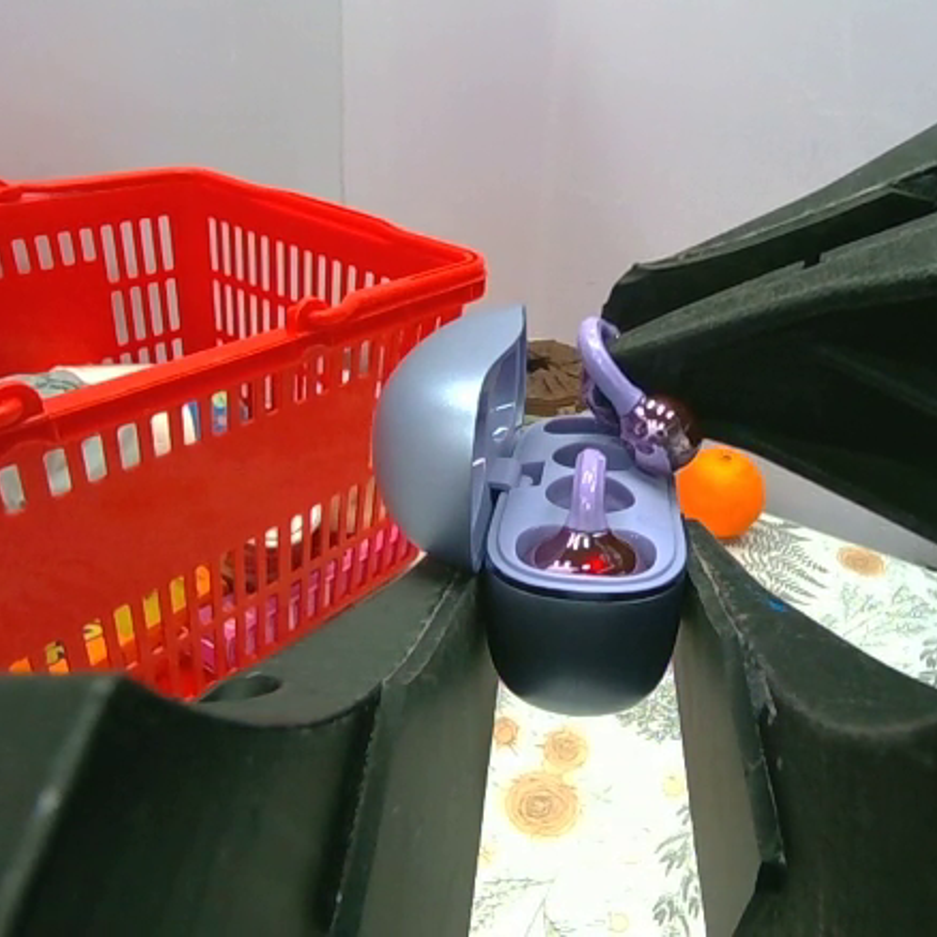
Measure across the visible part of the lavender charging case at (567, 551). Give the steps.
Real size: about 5.5 cm
Edges: (425, 339), (656, 683)
Apparent size = sqrt((656 - 425)^2 + (683 - 339)^2) = 414 px
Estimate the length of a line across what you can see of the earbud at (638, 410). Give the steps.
Real size: about 2.7 cm
Edges: (577, 342), (686, 463)
Apparent size = sqrt((686 - 577)^2 + (463 - 342)^2) = 163 px
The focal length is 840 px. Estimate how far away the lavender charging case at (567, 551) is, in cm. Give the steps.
Depth = focal length * real size / apparent size = 840 * 5.5 / 414 = 11.2 cm
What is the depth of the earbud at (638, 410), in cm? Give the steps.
Depth = focal length * real size / apparent size = 840 * 2.7 / 163 = 13.9 cm
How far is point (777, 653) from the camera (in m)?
0.085
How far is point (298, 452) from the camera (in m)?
0.467
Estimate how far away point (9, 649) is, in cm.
36.7
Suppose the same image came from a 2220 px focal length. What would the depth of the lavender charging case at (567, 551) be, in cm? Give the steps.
Depth = focal length * real size / apparent size = 2220 * 5.5 / 414 = 29.5 cm
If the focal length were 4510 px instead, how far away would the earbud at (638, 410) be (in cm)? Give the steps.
Depth = focal length * real size / apparent size = 4510 * 2.7 / 163 = 74.7 cm
